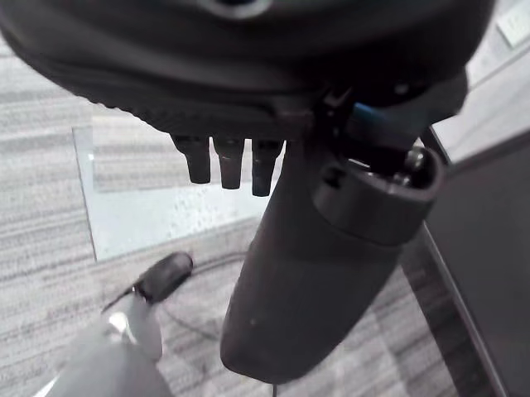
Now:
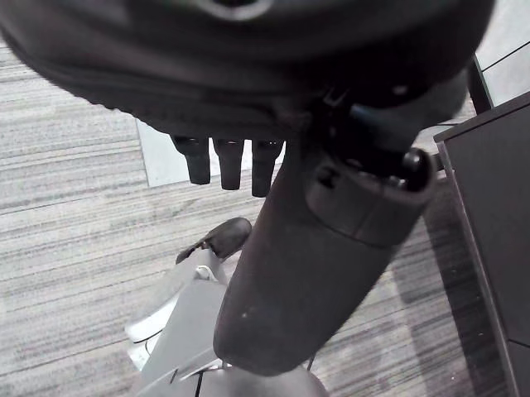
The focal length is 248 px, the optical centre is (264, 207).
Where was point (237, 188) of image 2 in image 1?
moved
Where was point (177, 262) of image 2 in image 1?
moved
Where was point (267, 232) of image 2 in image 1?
on the gripper
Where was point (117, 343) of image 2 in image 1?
out of view
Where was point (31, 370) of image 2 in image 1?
out of view
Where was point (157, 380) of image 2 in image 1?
out of view
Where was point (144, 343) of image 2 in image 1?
out of view
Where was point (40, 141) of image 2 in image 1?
[80, 186]
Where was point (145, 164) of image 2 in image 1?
moved
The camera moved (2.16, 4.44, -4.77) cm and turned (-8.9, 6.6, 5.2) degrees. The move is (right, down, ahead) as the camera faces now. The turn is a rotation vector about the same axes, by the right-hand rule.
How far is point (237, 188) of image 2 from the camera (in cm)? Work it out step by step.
In image 1: it moved, so can't triangulate
Estimated depth ≈ 7.0 cm
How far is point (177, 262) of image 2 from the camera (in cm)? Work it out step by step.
In image 1: it moved, so can't triangulate
Estimated depth ≈ 6.8 cm
